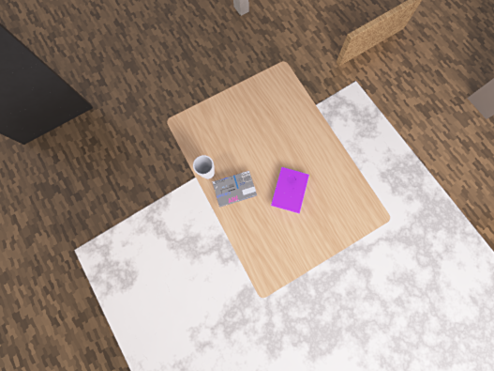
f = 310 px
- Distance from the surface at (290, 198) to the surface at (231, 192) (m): 0.174 m
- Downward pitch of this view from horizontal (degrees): 78 degrees
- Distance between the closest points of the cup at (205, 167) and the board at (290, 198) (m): 0.187 m
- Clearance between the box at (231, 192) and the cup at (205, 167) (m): 0.014 m
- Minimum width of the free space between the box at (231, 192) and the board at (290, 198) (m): 0.047 m
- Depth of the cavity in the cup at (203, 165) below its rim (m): 0.076 m
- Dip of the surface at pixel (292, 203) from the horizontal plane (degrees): 0 degrees
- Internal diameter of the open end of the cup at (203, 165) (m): 0.051 m
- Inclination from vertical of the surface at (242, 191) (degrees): 90 degrees
